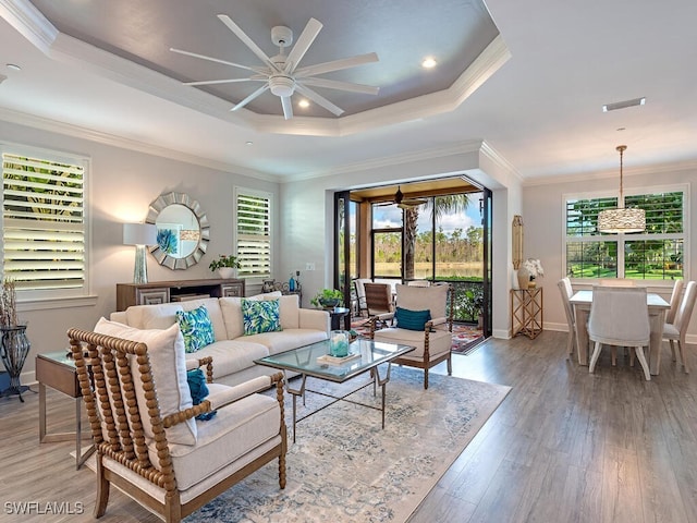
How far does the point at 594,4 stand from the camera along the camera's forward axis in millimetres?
2334

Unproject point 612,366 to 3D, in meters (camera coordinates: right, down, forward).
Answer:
(3.29, 1.31, 4.77)

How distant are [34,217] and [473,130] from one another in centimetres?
505

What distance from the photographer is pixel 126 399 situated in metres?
1.69

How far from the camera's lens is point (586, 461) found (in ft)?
8.41

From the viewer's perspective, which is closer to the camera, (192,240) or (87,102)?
(87,102)

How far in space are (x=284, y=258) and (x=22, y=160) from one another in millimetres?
3947

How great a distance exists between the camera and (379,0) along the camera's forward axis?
2.52 metres

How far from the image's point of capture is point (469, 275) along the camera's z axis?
808cm

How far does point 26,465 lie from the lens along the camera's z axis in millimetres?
2516

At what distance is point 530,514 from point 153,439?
1.95 meters

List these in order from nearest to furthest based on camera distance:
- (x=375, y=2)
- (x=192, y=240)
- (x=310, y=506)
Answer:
(x=310, y=506)
(x=375, y=2)
(x=192, y=240)

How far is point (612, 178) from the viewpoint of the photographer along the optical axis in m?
6.74

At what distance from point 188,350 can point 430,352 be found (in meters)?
2.38

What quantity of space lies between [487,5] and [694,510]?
3.10m

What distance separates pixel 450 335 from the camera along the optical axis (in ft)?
14.6

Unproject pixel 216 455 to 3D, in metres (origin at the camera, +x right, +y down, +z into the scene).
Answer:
(-0.63, 0.93, 1.84)

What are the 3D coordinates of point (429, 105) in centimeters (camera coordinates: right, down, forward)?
(85, -165, 404)

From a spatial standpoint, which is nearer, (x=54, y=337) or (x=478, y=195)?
(x=54, y=337)

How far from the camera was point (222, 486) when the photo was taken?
6.20 feet

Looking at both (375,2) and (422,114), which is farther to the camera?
(422,114)

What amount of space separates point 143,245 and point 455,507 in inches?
176

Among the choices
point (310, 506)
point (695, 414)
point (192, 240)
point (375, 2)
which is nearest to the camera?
point (310, 506)
